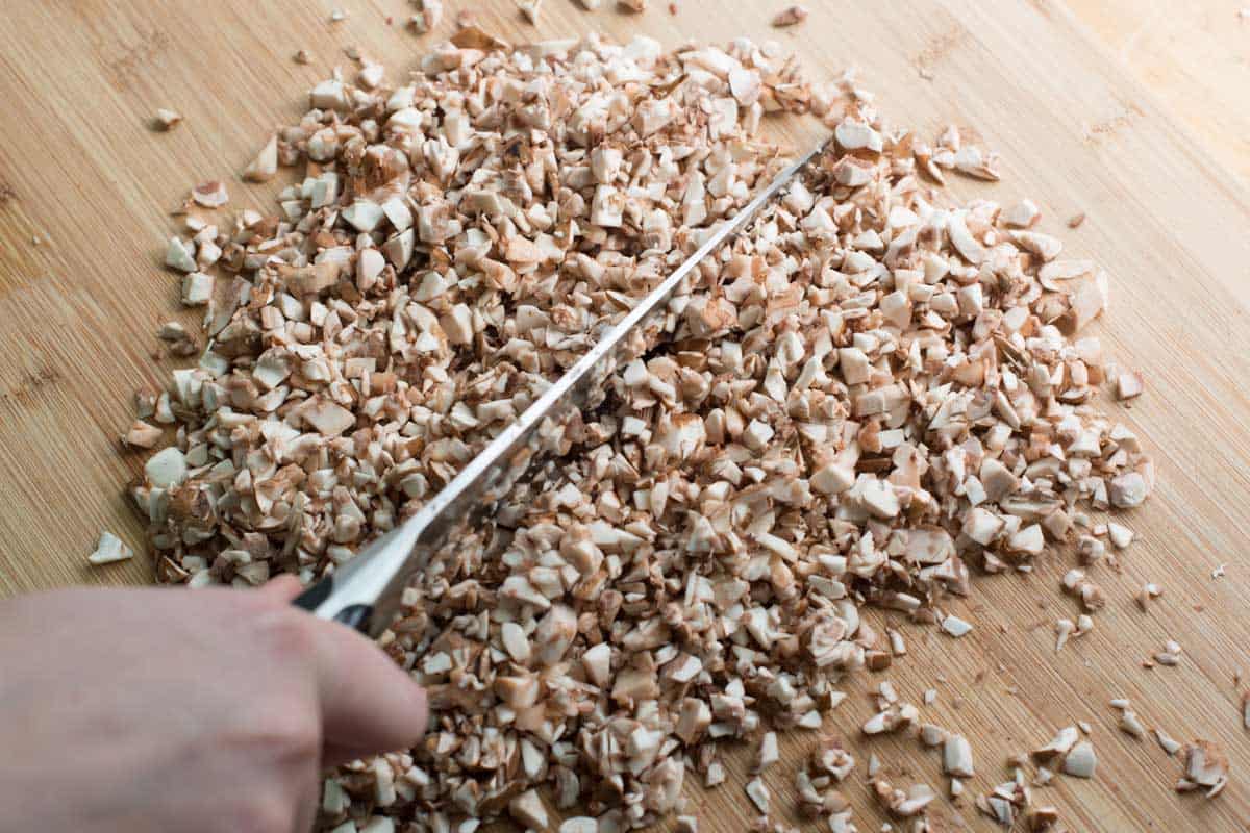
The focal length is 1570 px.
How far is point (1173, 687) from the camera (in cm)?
48.7
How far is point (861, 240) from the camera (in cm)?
51.4
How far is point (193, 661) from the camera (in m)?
0.359
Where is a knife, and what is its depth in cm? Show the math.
Position in the image: (500, 458)
Opposite edges: (335, 620), (826, 140)
Size in the image = sqrt((826 - 335)**2 + (620 - 140)**2) = 687 px
Physical size ~ 19.0 cm
Distance from the camera = focal length * physical size / size in the image = 1570 * 19.0 / 687 = 43.4 cm
